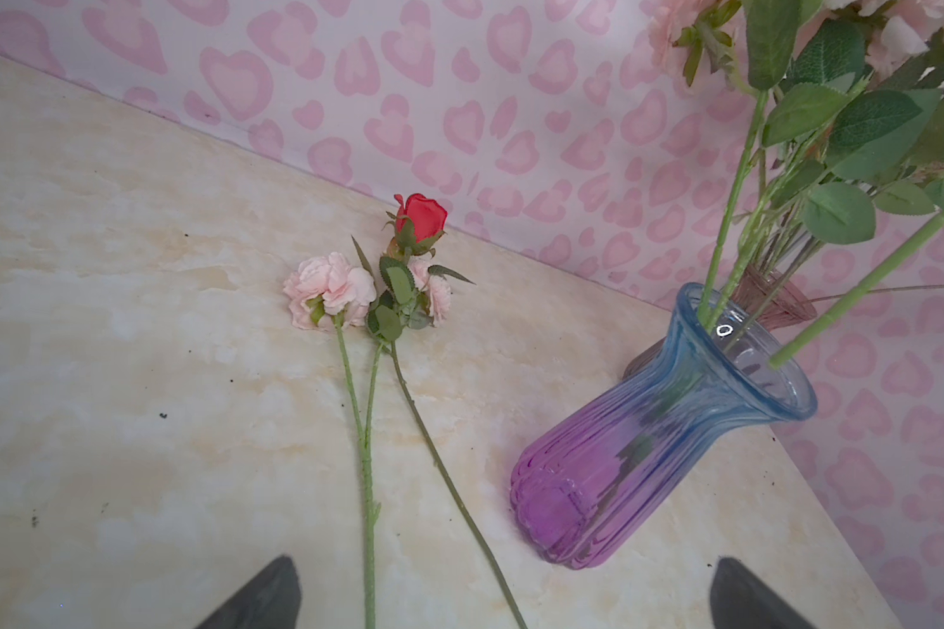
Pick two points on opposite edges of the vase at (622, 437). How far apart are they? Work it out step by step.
Physical span ≈ 22.8 cm
Opposite edges: (514, 513), (770, 334)
Span in pixels = √((770 - 514)² + (513 - 334)²) = 312 px
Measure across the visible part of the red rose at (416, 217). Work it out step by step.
Physical span ≈ 5.2 cm
Opposite edges: (396, 218), (446, 216)
Span in pixels = √((446 - 396)² + (218 - 216)²) = 50 px
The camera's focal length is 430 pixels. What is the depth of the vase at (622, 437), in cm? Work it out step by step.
Distance from the camera = focal length × physical span / span in pixels = 430 × 22.8 / 312 = 31.4 cm
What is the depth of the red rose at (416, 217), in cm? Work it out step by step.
Distance from the camera = focal length × physical span / span in pixels = 430 × 5.2 / 50 = 44.7 cm
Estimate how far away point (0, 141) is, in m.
0.352
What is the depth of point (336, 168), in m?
0.580
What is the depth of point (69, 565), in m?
0.215
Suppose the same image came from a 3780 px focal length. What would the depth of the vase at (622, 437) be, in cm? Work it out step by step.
Distance from the camera = focal length × physical span / span in pixels = 3780 × 22.8 / 312 = 276.2 cm
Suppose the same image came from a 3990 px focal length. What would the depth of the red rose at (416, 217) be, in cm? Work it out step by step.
Distance from the camera = focal length × physical span / span in pixels = 3990 × 5.2 / 50 = 415.0 cm
